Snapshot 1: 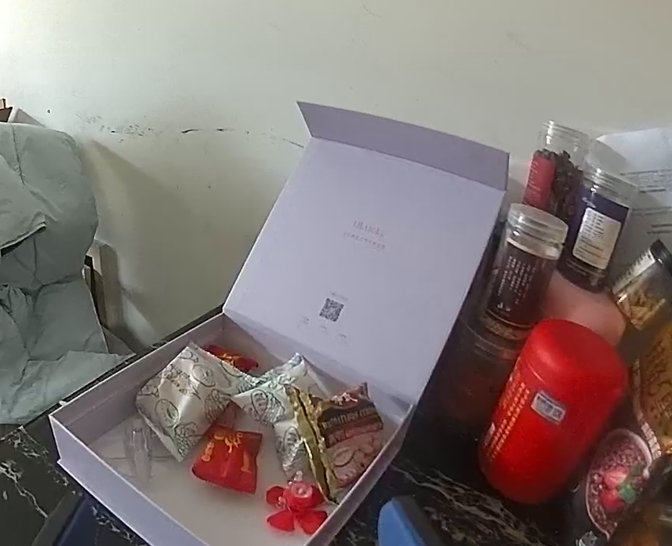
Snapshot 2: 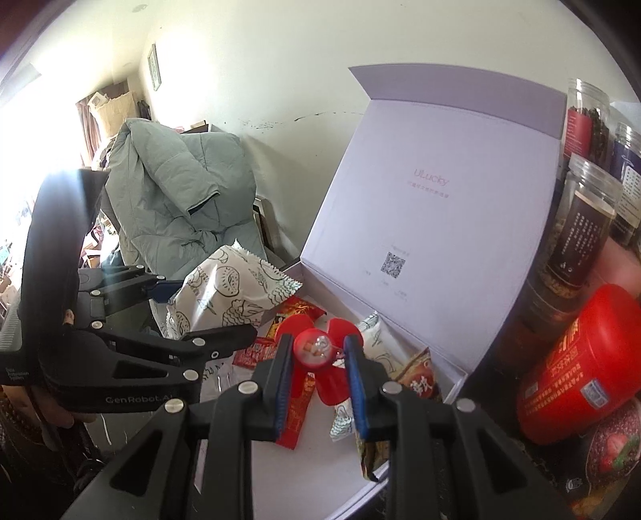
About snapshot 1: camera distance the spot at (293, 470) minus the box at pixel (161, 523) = 9.9 cm
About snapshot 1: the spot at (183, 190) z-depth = 80.4 cm
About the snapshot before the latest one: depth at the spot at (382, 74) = 58.3 cm
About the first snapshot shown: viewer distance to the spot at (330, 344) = 45.4 cm
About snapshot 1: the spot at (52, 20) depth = 81.4 cm
